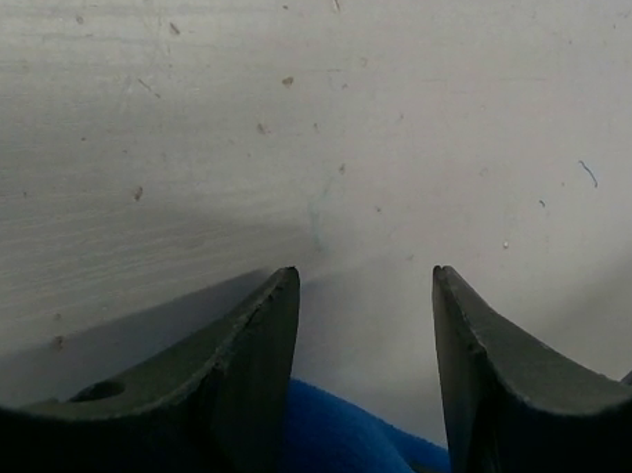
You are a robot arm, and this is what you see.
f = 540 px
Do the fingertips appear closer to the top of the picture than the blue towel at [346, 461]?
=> yes
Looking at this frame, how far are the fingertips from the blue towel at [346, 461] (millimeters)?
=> roughly 48 mm
